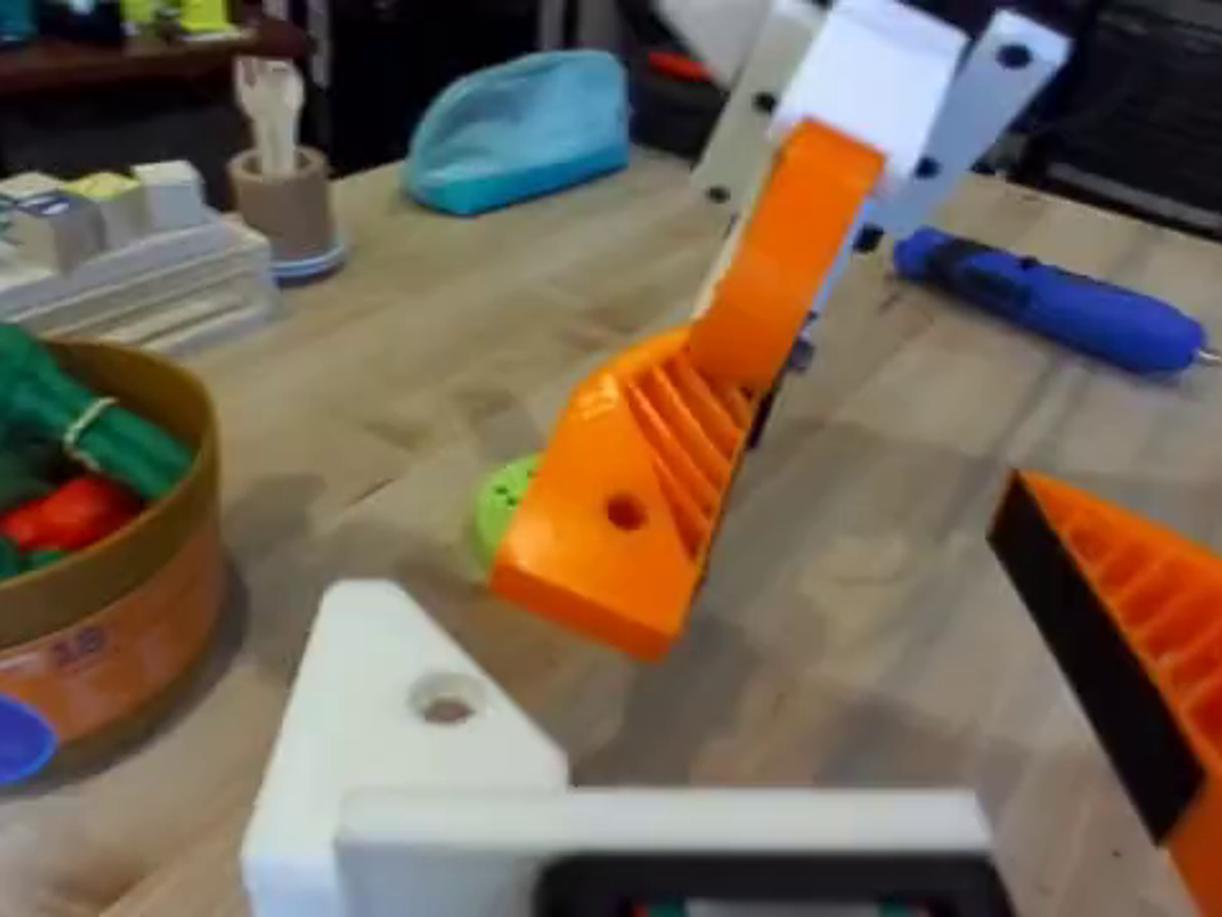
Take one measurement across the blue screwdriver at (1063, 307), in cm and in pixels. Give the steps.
Physical size: about 4.4 cm
Endpoints: (1053, 338), (1075, 273)
Size in pixels = sqrt((1075 - 1053)^2 + (338 - 273)^2) = 69 px
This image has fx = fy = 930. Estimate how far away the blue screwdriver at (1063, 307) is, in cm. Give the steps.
Depth = focal length * physical size / size in pixels = 930 * 4.4 / 69 = 59.3 cm
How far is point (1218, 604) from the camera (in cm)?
12.7
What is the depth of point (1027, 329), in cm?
64.3
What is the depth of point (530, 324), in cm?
58.7
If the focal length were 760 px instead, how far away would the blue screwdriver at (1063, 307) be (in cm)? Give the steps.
Depth = focal length * physical size / size in pixels = 760 * 4.4 / 69 = 48.5 cm
